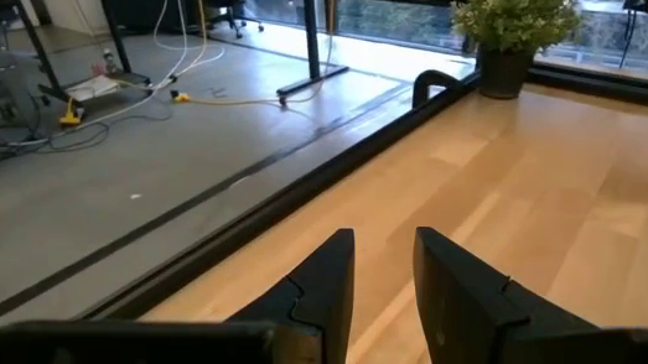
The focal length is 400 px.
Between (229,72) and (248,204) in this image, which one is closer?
(248,204)

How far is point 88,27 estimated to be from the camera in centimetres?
364.8

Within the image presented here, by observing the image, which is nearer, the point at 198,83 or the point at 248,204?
the point at 248,204

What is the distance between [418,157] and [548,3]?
272mm

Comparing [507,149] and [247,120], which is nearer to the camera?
[507,149]

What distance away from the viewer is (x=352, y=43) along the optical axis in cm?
355.0

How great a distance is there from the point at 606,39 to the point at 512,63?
2817 millimetres

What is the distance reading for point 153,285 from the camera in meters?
0.315

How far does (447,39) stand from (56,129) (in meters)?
2.826

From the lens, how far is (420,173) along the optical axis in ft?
1.478

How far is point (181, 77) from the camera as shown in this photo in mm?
2965

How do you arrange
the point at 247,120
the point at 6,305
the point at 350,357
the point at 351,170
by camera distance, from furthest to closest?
1. the point at 247,120
2. the point at 6,305
3. the point at 351,170
4. the point at 350,357

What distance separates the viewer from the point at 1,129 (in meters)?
2.310

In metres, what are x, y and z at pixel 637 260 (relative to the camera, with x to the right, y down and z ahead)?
(0.269, 0.068, 0.326)

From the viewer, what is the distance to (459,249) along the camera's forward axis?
8.6 centimetres

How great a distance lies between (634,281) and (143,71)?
10.900 feet

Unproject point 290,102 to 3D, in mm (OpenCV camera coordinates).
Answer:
(-206, -500, 2527)

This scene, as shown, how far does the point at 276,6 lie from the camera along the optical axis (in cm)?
377.4

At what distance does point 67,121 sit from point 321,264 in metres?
2.660

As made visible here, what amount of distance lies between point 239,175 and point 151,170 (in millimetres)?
426

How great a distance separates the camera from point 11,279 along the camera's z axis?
1.389 metres

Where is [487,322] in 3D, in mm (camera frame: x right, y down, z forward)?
(25, 21, 59)

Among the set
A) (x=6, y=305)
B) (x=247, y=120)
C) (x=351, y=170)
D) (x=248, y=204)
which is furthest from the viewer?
(x=247, y=120)
